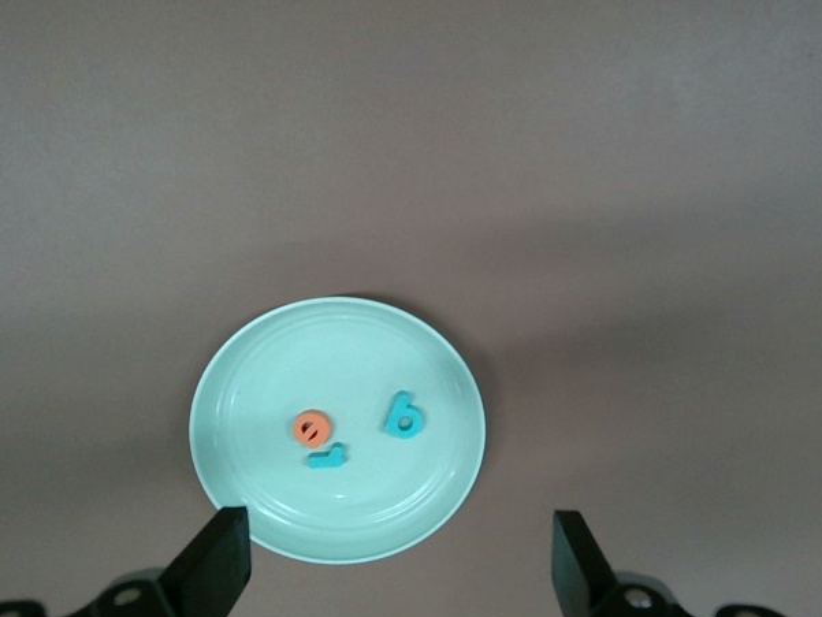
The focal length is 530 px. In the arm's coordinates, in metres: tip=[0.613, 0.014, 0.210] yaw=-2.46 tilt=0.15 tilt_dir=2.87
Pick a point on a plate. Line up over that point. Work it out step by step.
Plate: at (246, 411)
Going straight down, the gripper lands at: (396, 346)
Offset right in the image ≈ -0.106 m
Offset up in the image ≈ -0.043 m
Image right, in the arm's axes = (cos(yaw), sin(yaw)) = (cos(-2.46), sin(-2.46)) = (-0.777, -0.630)
Image up, in the arm's axes = (-sin(yaw), cos(yaw)) = (0.630, -0.777)
Move = offset right × image right + offset up × image up = -0.106 × (-0.777, -0.630) + (-0.043) × (0.630, -0.777) = (0.055, 0.100) m
New position = tip + move = (0.613, 0.014) + (0.055, 0.100) = (0.668, 0.114) m
Length of the move = √(0.055² + 0.100²) = 0.114 m
Lined up before moving (within 0.02 m)? 0.114 ≥ 0.02, so no
